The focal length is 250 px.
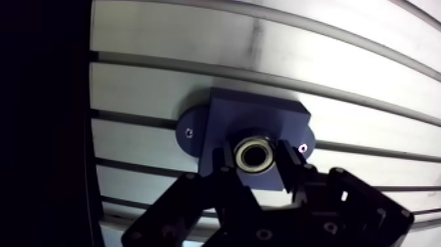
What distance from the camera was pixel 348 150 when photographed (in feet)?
0.738

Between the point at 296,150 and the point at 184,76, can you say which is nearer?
the point at 296,150

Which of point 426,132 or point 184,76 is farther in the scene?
point 426,132

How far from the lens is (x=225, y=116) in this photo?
17.7 cm

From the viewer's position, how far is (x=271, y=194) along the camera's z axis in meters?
0.244

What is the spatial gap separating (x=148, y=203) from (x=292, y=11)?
0.725 ft

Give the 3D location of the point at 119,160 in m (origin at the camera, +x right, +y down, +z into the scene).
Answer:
(-0.085, 0.032, 0.222)

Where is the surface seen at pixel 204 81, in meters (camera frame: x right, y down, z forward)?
(-0.005, -0.034, 0.191)

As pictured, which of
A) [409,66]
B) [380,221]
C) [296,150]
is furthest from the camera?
[409,66]

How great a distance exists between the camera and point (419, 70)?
0.188 meters

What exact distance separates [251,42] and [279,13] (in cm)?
3.2

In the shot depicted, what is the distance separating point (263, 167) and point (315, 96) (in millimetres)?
75

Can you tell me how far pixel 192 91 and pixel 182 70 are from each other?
18mm

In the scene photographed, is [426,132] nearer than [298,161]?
No

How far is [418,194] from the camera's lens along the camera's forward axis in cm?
26.3

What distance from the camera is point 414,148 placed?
224 mm

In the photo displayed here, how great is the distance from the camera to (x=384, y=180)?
24.4cm

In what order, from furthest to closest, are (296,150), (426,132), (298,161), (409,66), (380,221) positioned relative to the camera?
(426,132) → (409,66) → (296,150) → (298,161) → (380,221)

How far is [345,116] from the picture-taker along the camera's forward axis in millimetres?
205

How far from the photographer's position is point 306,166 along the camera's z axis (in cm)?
13.6

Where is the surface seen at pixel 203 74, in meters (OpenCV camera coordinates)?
(-0.006, -0.039, 0.189)

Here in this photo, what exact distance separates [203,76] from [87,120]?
105mm

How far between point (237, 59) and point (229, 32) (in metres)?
0.021
